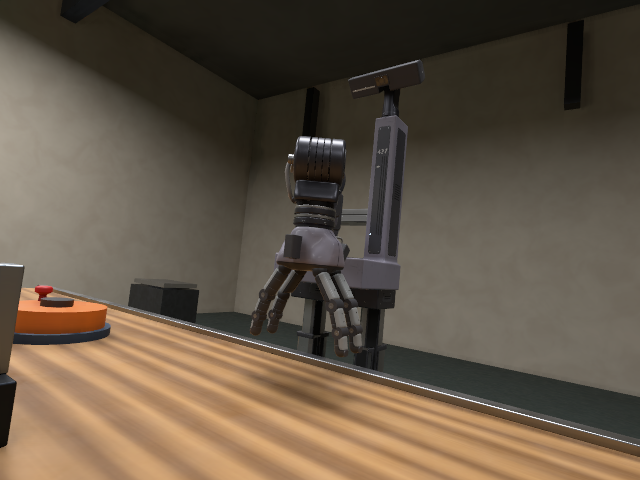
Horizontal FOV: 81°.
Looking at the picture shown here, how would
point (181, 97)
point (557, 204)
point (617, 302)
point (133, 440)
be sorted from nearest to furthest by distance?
point (133, 440), point (617, 302), point (557, 204), point (181, 97)

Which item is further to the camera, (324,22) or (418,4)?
(324,22)

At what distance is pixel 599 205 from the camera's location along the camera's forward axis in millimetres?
4290

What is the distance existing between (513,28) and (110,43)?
558.5cm

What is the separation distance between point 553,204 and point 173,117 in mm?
5785

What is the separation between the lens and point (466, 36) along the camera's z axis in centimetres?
516.0

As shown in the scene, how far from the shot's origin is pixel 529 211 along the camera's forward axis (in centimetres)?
468.9

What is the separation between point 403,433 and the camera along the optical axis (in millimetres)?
387

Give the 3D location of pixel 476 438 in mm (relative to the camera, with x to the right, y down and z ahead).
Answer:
(165, 209, 392)

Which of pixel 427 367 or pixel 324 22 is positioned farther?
pixel 324 22

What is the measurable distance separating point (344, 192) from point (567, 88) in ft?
10.814

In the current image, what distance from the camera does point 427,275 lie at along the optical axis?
5326 millimetres

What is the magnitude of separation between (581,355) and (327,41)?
17.447 ft

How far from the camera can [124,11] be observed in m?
5.338

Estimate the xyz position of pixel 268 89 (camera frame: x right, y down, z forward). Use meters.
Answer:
(-1.008, -2.945, 7.289)

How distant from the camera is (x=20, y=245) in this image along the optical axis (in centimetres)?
458.1

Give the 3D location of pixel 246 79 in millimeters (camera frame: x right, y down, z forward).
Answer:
(-1376, -3005, 6975)

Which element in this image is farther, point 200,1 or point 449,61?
point 449,61

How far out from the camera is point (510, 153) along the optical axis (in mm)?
4896

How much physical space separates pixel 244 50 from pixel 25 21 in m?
2.825

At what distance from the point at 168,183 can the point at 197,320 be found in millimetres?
2307

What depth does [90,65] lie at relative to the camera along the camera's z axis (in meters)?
5.157

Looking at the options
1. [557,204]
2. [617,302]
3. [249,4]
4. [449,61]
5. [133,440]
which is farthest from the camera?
[449,61]
